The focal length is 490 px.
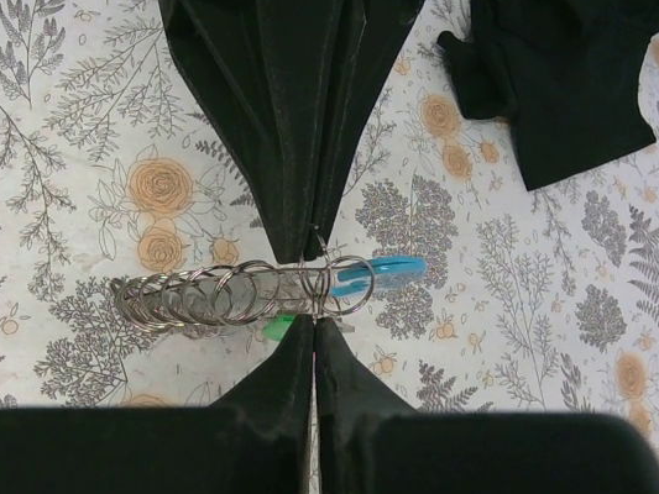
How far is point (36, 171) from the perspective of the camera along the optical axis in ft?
0.90

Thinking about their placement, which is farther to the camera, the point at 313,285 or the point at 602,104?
the point at 602,104

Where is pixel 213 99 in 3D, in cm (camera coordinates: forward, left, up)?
(14.5, 3.5, 4.4)

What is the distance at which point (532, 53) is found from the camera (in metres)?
0.44

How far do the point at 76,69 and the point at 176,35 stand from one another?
19.9 cm

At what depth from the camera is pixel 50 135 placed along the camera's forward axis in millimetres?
281

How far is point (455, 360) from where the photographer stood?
1.173 feet

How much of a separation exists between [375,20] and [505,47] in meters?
0.36

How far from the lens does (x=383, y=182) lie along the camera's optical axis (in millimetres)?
370

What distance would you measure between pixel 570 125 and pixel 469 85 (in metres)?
0.11

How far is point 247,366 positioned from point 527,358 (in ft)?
0.75

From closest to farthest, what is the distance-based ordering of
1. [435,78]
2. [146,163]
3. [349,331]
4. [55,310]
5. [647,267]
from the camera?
1. [55,310]
2. [146,163]
3. [349,331]
4. [435,78]
5. [647,267]

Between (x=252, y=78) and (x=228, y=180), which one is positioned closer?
(x=252, y=78)

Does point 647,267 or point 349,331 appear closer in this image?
point 349,331

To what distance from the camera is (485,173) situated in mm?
414

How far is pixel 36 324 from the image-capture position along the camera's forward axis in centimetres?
25.5

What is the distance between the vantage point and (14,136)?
273 millimetres

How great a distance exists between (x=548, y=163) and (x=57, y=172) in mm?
389

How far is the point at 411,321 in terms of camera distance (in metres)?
0.35

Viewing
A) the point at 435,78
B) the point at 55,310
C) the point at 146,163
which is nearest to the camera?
the point at 55,310

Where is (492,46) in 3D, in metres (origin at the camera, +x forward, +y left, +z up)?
(0.412, -0.136, 0.167)

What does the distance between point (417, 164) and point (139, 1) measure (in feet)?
0.75

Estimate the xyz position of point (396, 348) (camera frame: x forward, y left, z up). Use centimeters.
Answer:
(34.0, -4.7, -7.2)
